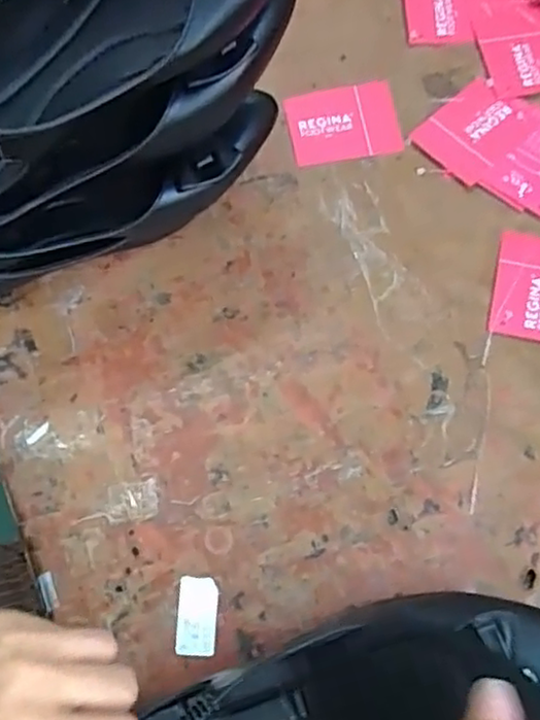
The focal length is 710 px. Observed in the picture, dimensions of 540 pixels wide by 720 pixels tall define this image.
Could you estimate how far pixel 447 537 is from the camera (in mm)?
386

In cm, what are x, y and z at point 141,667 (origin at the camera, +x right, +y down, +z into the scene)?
(-6.8, 16.3, 36.0)

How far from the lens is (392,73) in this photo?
0.507 metres

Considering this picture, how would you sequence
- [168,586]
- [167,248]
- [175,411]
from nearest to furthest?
1. [168,586]
2. [175,411]
3. [167,248]

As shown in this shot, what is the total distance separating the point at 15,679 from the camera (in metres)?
0.271

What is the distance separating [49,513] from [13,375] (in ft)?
0.290

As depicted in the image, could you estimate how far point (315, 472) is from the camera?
400 mm

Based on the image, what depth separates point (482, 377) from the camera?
0.423 m

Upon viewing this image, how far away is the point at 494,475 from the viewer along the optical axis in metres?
0.399

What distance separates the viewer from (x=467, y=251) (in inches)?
17.87

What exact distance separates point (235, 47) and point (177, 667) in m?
0.312

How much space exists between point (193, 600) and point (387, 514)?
117mm

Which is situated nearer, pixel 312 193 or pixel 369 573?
pixel 369 573

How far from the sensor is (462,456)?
0.404 metres

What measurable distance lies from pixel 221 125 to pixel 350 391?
0.164m

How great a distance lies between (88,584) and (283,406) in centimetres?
14.9

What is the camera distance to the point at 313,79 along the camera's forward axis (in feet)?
1.662

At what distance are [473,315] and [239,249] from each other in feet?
0.492

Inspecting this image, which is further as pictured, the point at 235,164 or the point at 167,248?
the point at 167,248

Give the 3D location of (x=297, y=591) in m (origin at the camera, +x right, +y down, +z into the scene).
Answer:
(0.015, 0.126, 0.375)

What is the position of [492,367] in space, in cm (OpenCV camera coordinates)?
(13.1, 0.5, 42.4)

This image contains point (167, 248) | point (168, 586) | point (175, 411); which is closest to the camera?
point (168, 586)

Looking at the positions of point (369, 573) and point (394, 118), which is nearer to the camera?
point (369, 573)
